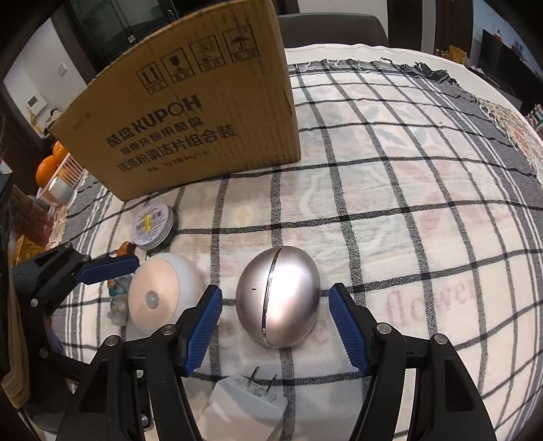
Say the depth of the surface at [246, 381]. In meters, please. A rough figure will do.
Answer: 0.11
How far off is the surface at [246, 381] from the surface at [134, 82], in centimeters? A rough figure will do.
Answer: 22
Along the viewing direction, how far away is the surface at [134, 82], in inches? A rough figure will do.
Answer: 4
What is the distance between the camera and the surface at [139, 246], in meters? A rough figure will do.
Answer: 0.16
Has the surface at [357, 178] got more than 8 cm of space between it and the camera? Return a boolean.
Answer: true
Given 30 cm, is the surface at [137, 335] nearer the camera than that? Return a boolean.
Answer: true
